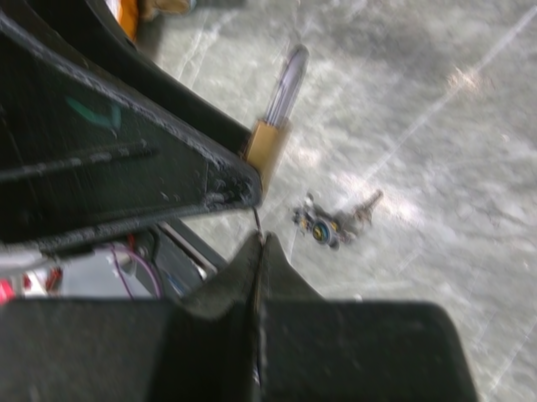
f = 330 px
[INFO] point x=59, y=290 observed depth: 91.5 cm
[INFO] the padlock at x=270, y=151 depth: 10.7 cm
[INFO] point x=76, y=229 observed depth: 10.5 cm
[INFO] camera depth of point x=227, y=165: 10.4 cm
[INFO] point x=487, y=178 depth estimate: 23.4 cm
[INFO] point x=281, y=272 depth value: 9.6 cm
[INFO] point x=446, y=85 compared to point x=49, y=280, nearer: point x=446, y=85
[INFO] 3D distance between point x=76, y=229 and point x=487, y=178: 25.2 cm
